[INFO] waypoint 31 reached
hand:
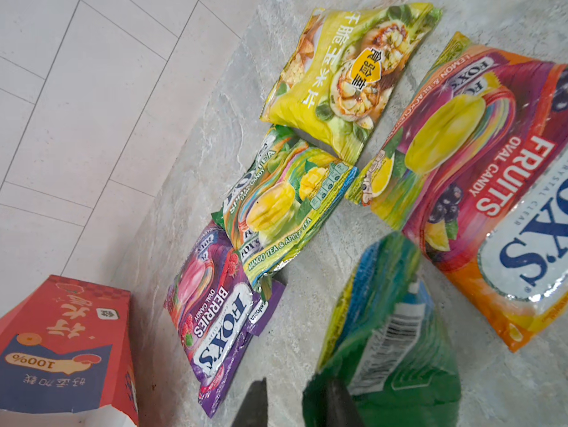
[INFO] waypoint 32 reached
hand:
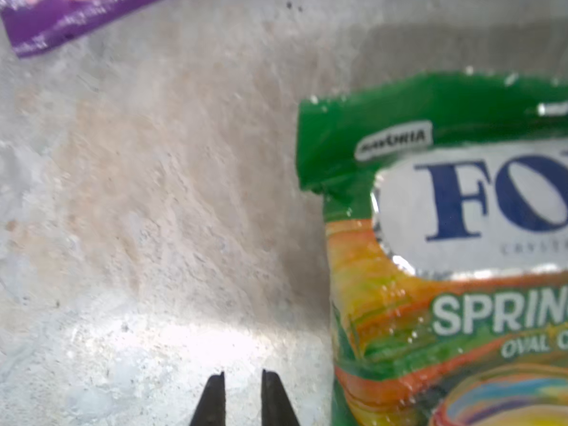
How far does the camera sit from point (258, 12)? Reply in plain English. I'd estimate 0.109 m.
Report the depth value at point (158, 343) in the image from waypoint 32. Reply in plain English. Depth: 0.131 m.
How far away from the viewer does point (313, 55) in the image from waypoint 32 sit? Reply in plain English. 0.113 m or so.
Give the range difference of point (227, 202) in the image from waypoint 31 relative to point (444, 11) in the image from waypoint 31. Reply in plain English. It's 0.081 m deeper.
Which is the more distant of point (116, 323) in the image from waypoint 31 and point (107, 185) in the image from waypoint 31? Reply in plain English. Point (107, 185) in the image from waypoint 31 sits farther back.
